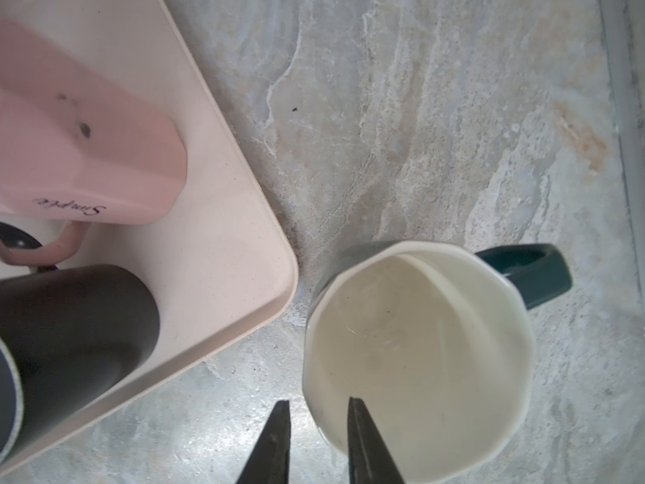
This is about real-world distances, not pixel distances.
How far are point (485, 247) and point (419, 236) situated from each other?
53 millimetres

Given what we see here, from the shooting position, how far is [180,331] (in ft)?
0.694

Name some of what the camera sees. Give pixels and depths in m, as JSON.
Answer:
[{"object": "pink mug", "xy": [62, 147], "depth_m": 0.115}, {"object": "tray", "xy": [237, 234], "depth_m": 0.209}]

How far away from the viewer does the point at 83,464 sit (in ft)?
0.711

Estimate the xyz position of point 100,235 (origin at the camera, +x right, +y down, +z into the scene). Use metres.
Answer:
(-0.172, -0.005, 0.208)

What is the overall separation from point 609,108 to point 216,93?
0.294 m

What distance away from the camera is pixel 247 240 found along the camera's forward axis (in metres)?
0.209

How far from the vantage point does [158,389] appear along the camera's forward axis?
0.707 ft

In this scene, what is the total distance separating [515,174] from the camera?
212mm

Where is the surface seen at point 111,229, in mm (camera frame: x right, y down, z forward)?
(-163, -9, 208)

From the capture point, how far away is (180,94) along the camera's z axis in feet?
0.671

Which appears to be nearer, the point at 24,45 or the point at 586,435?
the point at 24,45

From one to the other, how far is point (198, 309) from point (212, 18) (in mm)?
204

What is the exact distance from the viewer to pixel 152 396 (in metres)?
0.216

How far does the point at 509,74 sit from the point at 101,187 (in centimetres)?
27.7

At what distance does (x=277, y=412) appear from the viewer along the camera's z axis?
0.084m

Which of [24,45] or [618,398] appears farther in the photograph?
[618,398]
